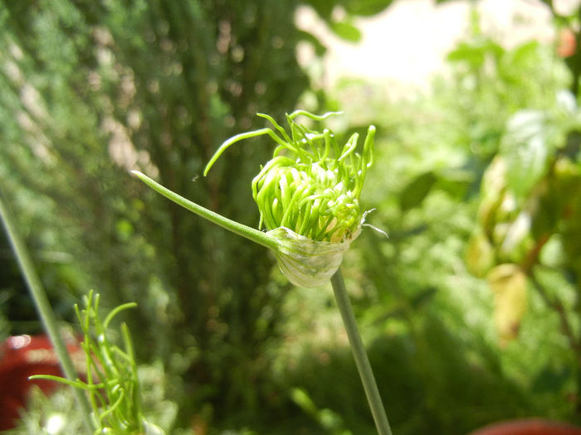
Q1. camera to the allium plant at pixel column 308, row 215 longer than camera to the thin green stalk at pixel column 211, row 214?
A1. Yep

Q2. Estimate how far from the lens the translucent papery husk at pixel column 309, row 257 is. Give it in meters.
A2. 0.195 metres

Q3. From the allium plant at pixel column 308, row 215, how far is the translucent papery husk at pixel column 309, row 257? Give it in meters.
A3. 0.013 metres

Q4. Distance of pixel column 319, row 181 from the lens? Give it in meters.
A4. 0.215 metres

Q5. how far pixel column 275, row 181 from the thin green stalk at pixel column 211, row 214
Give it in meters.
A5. 0.037 metres

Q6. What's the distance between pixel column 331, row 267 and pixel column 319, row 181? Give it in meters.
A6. 0.029 metres

